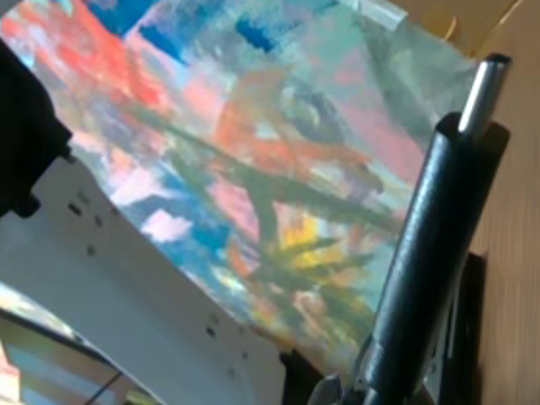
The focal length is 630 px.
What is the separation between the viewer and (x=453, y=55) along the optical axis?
0.824 metres

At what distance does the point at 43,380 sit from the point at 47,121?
188.1 cm

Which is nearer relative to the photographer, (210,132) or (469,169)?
(469,169)

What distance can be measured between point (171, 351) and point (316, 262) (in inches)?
38.94

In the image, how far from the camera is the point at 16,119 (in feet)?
1.072

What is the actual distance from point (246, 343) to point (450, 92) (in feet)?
1.994

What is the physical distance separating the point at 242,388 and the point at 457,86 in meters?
0.627

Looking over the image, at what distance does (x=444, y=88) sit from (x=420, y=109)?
0.057m

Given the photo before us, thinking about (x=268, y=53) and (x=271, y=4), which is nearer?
(x=271, y=4)

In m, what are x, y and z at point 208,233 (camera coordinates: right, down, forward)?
(-0.127, 0.066, 1.379)

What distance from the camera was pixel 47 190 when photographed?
334mm

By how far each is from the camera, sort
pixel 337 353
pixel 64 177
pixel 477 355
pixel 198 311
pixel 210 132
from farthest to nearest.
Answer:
pixel 337 353
pixel 210 132
pixel 477 355
pixel 198 311
pixel 64 177

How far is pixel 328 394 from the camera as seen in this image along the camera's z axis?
85 millimetres

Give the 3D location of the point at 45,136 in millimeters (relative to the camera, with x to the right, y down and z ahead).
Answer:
(-115, -34, 342)

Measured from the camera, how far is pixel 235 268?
4.794 feet

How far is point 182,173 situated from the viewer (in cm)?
123.0

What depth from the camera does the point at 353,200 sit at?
3.752ft

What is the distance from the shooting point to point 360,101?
94.5cm

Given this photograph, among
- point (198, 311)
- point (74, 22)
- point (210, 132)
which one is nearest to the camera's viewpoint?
point (198, 311)

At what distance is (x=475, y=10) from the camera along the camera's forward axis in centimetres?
74.5

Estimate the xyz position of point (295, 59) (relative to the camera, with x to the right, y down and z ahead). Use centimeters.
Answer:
(3.9, -20.9, 91.7)

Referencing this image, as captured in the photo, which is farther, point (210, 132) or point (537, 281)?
point (210, 132)

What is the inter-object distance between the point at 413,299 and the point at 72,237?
0.289 metres
